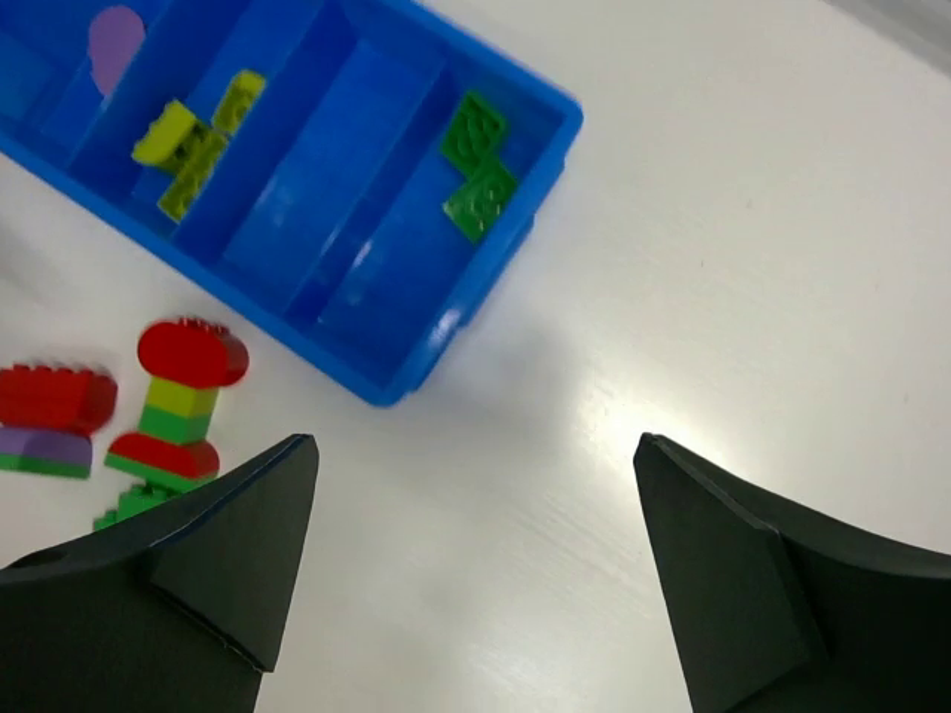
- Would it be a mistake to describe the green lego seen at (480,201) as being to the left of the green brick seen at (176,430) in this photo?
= yes
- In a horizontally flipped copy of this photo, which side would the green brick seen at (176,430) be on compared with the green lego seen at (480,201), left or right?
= right
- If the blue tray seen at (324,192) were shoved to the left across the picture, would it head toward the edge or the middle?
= the edge
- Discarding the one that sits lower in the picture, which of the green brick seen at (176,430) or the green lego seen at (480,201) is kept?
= the green lego
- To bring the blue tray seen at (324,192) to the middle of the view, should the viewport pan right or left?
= left
